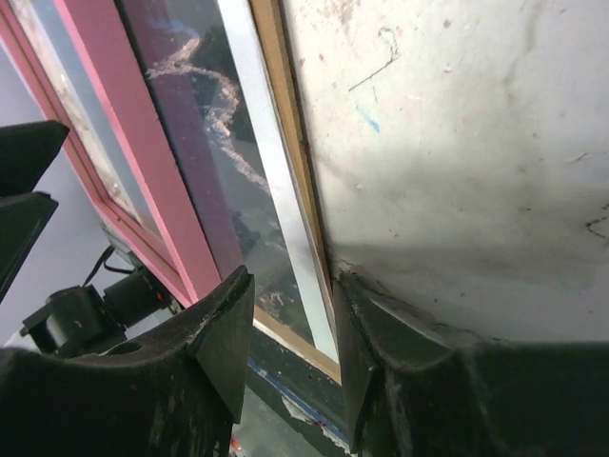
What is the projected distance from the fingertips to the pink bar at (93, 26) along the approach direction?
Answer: 102 mm
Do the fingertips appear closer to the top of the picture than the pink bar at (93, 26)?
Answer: no
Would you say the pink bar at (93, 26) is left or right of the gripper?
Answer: left
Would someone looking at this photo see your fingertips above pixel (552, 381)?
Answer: yes
